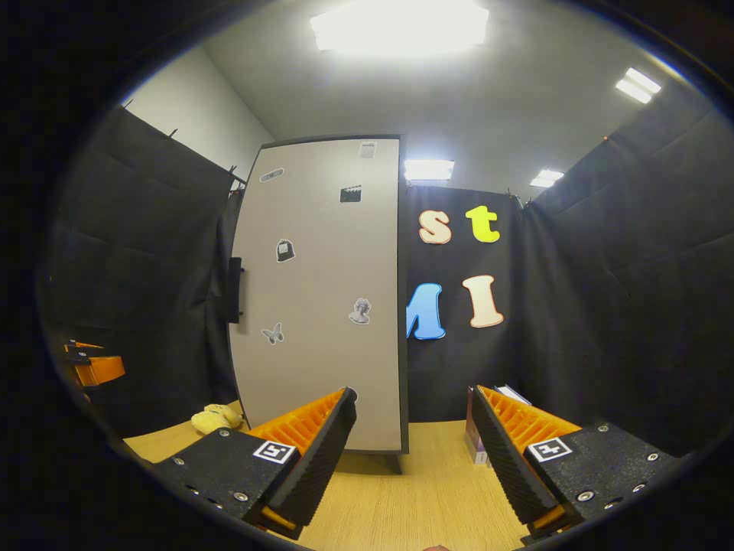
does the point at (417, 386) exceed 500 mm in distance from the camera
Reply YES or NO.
YES

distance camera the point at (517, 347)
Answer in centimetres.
101.6 cm

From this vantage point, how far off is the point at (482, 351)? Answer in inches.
40.8 in

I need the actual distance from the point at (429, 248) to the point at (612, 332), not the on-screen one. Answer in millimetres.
1014 mm

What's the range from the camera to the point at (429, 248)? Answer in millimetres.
1295 mm

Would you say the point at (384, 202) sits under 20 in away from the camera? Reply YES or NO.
YES

